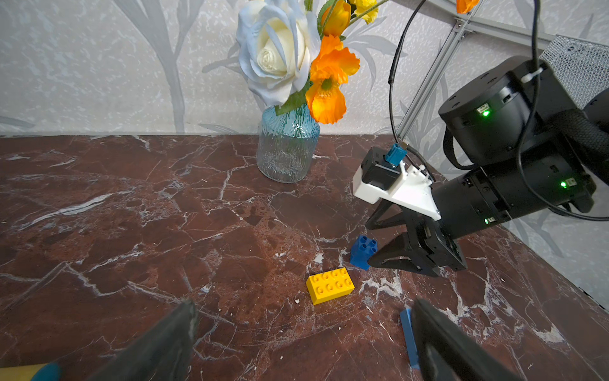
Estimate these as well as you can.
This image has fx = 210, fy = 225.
Estimate how far the small blue four-stud brick @ x=362, y=251 sits to the left or right of the gripper tips. Report lengths in inches.
3.7 in right.
Estimate how far the yellow eight-stud lego brick @ x=330, y=284 sits to the left or right of the gripper tips. Report lengths in inches.
1.5 in right.
Looking down the gripper's axis, how far ahead of the tips is the small blue four-stud brick @ x=362, y=251 in inches?
About 8.0 in.
